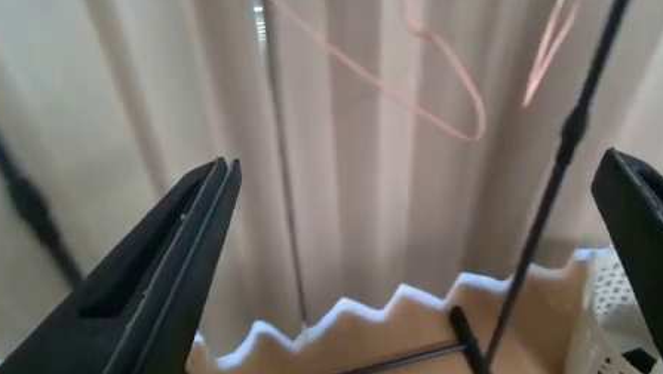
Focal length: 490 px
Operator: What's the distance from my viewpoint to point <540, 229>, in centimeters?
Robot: 83.9 cm or so.
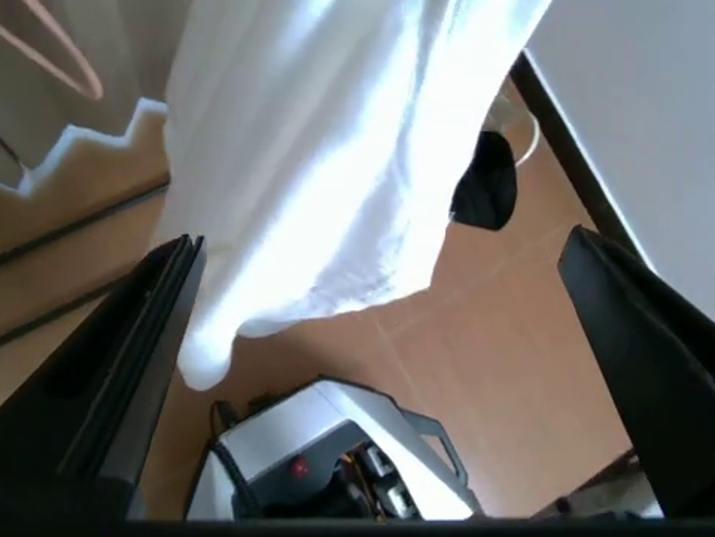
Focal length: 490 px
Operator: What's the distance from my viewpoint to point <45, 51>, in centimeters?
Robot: 84.8 cm or so.
